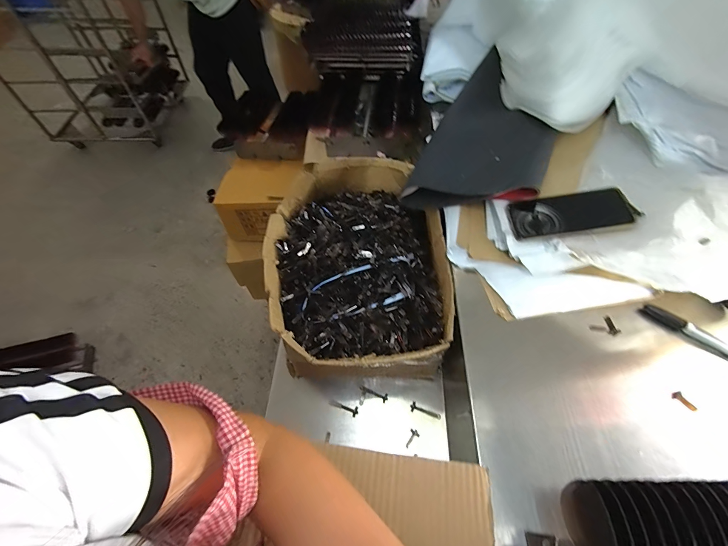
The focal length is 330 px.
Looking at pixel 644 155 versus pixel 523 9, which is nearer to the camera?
pixel 644 155

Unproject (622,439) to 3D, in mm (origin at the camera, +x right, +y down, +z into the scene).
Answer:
(315, 203, 398)

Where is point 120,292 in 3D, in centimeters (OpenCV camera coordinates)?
(-114.2, 9.3, 153.2)

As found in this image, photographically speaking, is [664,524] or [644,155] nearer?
[664,524]

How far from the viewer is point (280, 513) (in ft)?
0.85

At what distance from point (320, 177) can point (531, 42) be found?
47.1 cm

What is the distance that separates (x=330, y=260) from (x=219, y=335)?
106.0 centimetres

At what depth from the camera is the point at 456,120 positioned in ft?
2.17

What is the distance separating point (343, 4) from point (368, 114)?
1.552ft

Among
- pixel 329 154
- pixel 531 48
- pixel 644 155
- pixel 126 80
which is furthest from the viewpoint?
pixel 126 80

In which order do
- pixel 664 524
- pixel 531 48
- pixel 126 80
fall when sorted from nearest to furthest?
pixel 664 524 → pixel 531 48 → pixel 126 80

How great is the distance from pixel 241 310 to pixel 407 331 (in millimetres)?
1142

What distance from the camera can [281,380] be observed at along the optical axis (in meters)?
0.57

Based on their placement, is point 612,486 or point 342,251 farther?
point 342,251

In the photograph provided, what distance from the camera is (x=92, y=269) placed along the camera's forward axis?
5.214 ft

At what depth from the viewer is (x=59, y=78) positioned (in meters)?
1.79

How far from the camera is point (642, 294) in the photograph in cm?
50.6

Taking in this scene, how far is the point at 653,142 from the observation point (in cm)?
47.8

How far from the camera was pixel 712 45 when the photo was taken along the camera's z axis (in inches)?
20.64

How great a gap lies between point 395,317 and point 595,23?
0.56 meters

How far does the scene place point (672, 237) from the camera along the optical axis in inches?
17.34

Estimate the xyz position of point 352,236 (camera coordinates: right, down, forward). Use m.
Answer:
(-0.021, -0.068, 0.605)

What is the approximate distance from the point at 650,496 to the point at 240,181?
3.597ft
